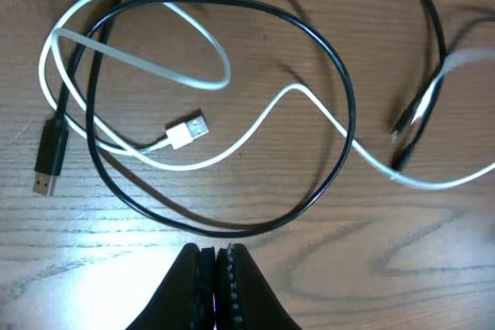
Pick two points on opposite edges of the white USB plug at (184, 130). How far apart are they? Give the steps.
Physical size ~ 2.6 cm
Endpoints: (169, 139), (204, 121)
Size in the image = sqrt((204 - 169)**2 + (139 - 121)**2) = 39 px
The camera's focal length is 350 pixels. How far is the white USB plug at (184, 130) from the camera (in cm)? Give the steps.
Distance = focal length * physical size / size in the image = 350 * 2.6 / 39 = 23.3 cm
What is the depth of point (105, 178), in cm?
22.0
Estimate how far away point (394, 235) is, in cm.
30.8
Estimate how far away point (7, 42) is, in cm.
19.1
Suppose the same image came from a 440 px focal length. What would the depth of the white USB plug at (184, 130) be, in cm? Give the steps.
Distance = focal length * physical size / size in the image = 440 * 2.6 / 39 = 29.3 cm
